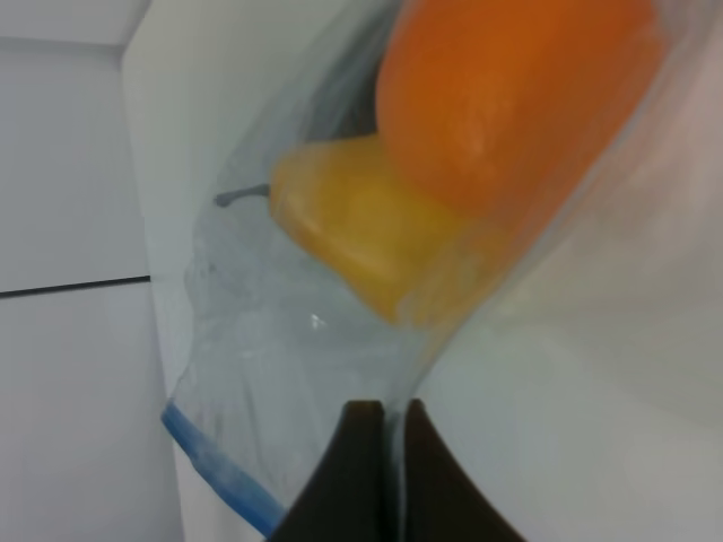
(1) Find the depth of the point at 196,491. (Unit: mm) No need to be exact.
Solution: Approximately 674 millimeters.
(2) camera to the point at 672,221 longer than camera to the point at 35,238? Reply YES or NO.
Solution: NO
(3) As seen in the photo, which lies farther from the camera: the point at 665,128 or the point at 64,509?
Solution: The point at 64,509, by depth.
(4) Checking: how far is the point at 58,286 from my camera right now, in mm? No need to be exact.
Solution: I'd say 697 millimeters.
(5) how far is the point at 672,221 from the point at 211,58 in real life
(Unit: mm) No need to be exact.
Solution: About 389 millimeters.
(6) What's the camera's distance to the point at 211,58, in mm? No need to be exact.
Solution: Maybe 502 millimeters.
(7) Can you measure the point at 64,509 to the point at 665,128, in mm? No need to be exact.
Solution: I'd say 695 millimeters.
